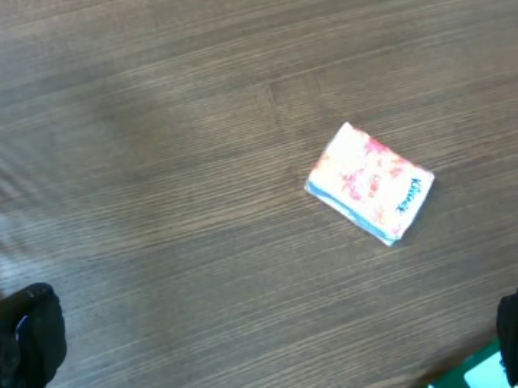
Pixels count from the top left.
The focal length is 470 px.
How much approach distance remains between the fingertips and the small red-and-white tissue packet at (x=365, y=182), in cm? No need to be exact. 20 centimetres
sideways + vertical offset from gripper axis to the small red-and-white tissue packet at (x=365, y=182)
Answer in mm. Right 52 millimetres, then down 91 millimetres
